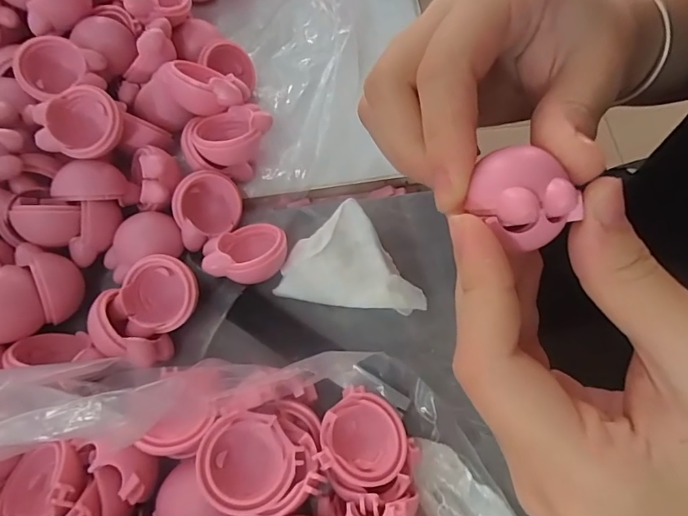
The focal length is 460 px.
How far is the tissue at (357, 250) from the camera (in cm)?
19.1
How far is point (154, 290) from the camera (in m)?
0.18
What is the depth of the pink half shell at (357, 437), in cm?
15.6
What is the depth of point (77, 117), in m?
0.18
